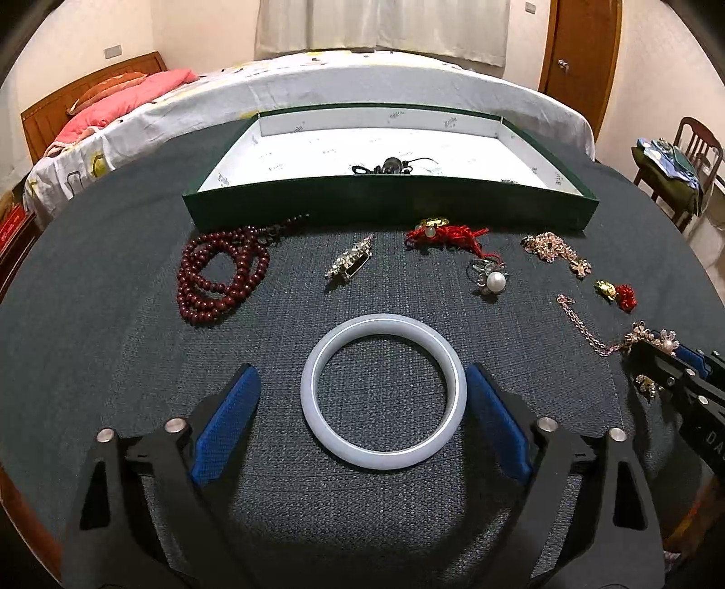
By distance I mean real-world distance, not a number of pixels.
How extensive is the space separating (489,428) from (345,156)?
0.846 ft

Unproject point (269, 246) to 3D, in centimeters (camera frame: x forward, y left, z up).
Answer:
(17.2, 6.0, 3.0)

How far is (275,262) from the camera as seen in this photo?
0.535 feet

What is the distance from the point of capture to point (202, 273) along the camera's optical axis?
0.16m

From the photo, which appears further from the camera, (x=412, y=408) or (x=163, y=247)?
(x=163, y=247)

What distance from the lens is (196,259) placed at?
6.21 inches

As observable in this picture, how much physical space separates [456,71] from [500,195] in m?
0.50

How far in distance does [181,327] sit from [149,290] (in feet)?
0.16

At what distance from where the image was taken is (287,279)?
15.4 centimetres

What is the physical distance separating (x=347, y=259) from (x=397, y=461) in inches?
4.10

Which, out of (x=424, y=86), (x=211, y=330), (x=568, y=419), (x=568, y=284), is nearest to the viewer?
(x=568, y=419)

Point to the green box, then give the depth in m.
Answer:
(390, 211), 0.179 m

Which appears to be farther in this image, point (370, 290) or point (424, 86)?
point (424, 86)

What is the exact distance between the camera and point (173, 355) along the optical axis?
120mm

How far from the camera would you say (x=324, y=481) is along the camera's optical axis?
8.9 cm

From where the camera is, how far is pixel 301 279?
154 mm

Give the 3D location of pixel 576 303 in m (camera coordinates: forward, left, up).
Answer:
(0.144, -0.139, -0.007)

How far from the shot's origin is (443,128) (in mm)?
314
